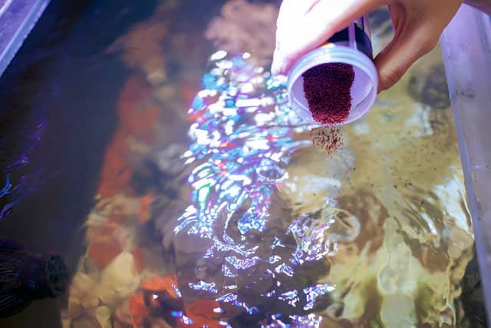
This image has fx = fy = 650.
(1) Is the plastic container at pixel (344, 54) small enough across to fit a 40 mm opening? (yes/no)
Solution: No
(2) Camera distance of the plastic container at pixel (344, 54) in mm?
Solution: 378 mm
